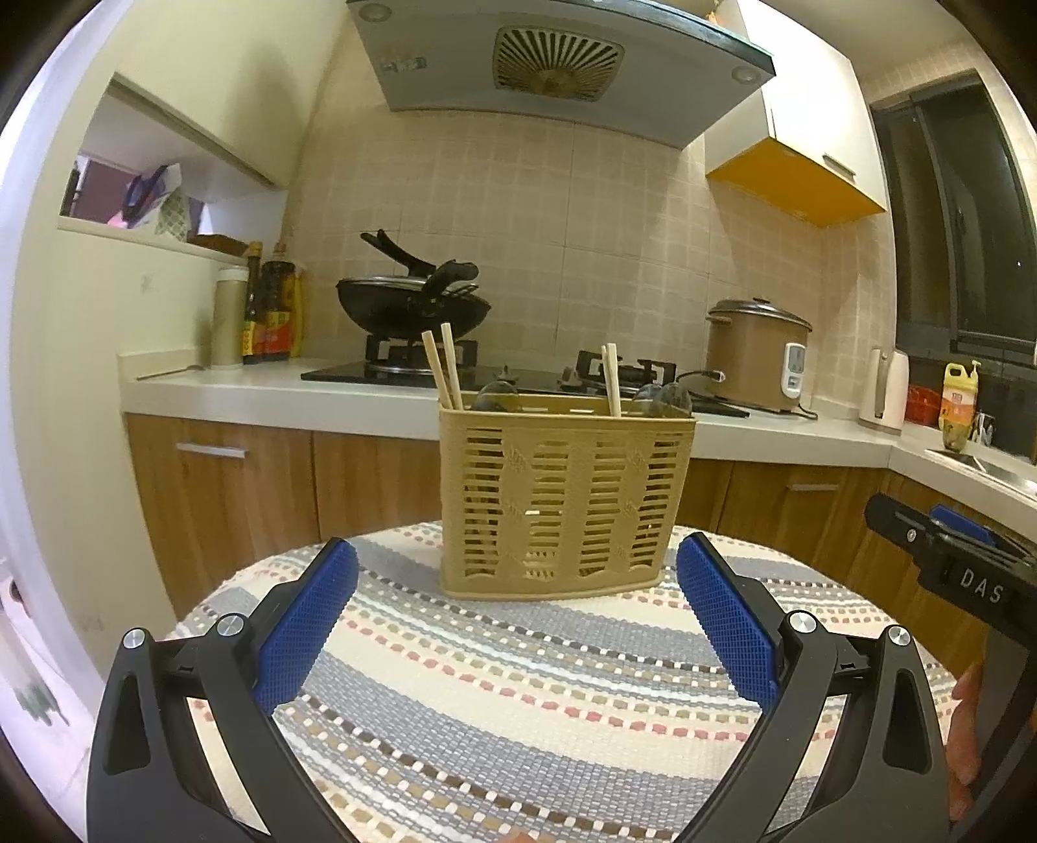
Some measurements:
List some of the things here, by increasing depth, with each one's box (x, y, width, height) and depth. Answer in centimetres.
- beige plastic basket: [439, 395, 256, 205], 26.6 cm
- white lidded container: [210, 267, 38, 101], 60.1 cm
- black wok: [337, 231, 154, 109], 63.0 cm
- black gas stove: [301, 337, 448, 81], 71.7 cm
- brown rice cooker: [706, 298, 106, 113], 75.7 cm

